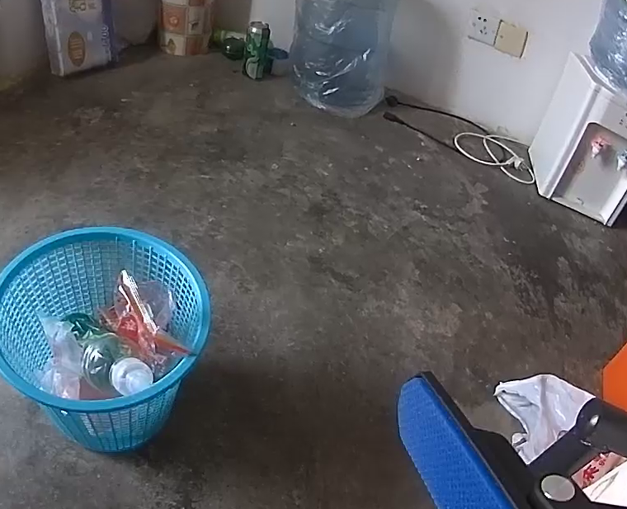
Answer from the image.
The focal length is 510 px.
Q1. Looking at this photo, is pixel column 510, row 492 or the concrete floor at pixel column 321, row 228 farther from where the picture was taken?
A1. The concrete floor at pixel column 321, row 228, by depth.

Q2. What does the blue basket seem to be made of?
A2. Plastic

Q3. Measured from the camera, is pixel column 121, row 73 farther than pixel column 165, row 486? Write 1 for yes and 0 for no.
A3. 1

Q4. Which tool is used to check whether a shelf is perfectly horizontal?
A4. A spirit level

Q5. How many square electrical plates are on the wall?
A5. Two plates

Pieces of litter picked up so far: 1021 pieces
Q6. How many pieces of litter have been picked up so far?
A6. So far, 1021 pieces of litter have been picked up.

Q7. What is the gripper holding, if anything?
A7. The gripper does not appear to be holding anything.

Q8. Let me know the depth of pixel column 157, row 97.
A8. It's 124.8 centimeters away.

